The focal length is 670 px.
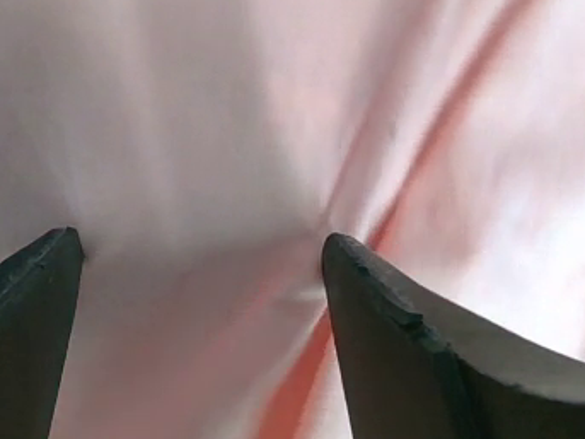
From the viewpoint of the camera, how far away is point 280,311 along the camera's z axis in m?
0.167

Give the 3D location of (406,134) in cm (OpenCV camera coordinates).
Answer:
(2.6, -2.0, 15.7)

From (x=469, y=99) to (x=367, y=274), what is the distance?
61mm

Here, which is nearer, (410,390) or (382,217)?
(410,390)

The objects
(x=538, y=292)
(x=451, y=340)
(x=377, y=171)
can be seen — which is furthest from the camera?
(x=538, y=292)

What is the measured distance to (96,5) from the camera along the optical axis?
0.128 metres

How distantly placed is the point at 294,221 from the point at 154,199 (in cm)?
3.3

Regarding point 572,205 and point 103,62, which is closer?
point 103,62

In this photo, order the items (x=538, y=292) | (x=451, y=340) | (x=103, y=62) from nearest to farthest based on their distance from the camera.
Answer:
(x=451, y=340), (x=103, y=62), (x=538, y=292)

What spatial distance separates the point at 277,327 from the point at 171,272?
0.031 metres

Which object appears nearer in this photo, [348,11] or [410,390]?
[410,390]

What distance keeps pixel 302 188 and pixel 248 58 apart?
0.107 ft

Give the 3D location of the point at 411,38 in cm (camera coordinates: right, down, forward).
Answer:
(2.6, -4.0, 14.8)

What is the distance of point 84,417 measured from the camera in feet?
0.542

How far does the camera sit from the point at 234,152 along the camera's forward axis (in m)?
0.147

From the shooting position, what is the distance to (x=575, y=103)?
0.547 feet

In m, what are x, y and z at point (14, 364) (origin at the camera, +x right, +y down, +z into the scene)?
(-0.044, 0.023, 0.102)

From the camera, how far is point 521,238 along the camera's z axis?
0.577 feet

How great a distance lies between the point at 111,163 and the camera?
14.2cm

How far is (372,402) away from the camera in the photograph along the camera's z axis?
117mm

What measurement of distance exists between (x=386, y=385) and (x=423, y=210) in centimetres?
6.7

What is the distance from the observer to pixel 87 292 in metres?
0.152
